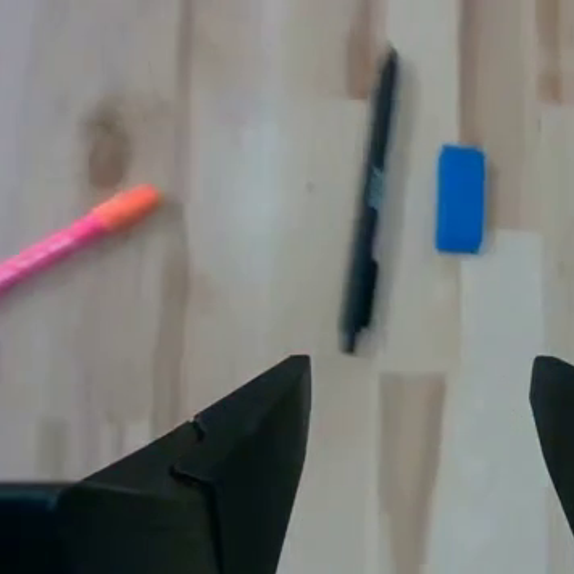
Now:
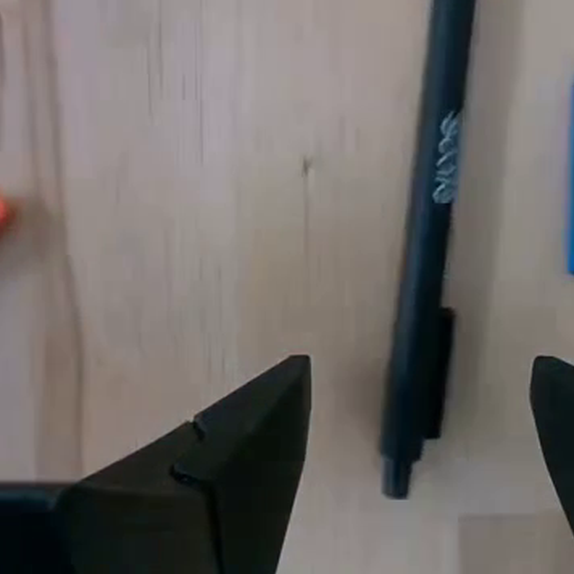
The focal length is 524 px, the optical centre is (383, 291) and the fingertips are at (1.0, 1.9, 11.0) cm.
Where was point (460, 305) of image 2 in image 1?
[381, 259]
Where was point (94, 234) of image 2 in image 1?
[200, 213]
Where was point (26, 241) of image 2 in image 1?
[164, 214]
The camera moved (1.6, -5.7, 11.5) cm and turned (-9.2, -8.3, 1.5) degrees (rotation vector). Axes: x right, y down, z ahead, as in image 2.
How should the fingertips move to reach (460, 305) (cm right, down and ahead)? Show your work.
Same point in image 1: (381, 259)
Lens distortion: small
With the camera's turn undone = (381, 259) rotated by (9.2, 8.3, -1.5) degrees = (456, 171)
Shift in y = 171 - 305 = -134 px
Pixels from centre = 171 - 291 = -120 px
Depth = (focal length · move down - pixels from centre · move ahead) / shift = (524 · (-5.7) - (-120) · 11.5) / (-134) = (-2986.8 - (-1380)) / (-134) = -1606.8 / (-134) = 12.0 cm
Right of the camera = (x - centre x) · depth / focal length = (460 - 383) · 12.0 / 524 = 1.8 cm
Down from the camera = (y - centre y) · depth / focal length = (305 - 291) · 12.0 / 524 = 0.3 cm
Offset = (right, down, depth) - fingertips = (1.8, 0.3, 12.0) - (1.0, 1.9, 11.0) = (0.8, -1.6, 1.0) cm
If I closed now, would that point be between the fingertips? no
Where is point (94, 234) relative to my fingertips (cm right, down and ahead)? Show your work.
Same point in image 1: (200, 213)
Lens distortion: small
With the camera's turn undone = (200, 213) rotated by (9.2, 8.3, -1.5) degrees = (274, 133)
Shift in x = 274 - 94 = 180 px
Pixels from centre = 274 - 383 = -109 px
Depth = (focal length · move right - pixels from centre · move ahead) / shift = (524 · 1.6 - (-109) · 11.5) / 180 = (838.4 - (-1253.5)) / 180 = 2091.9 / 180 = 11.6 cm
Right of the camera = (x - centre x) · depth / focal length = (94 - 383) · 11.6 / 524 = -6.4 cm
Down from the camera = (y - centre y) · depth / focal length = (234 - 291) · 11.6 / 524 = -1.3 cm
Offset = (right, down, depth) - fingertips = (-6.4, -1.3, 11.6) - (1.0, 1.9, 11.0) = (-7.4, -3.2, 0.6) cm
If I closed now, would that point be between the fingertips? no
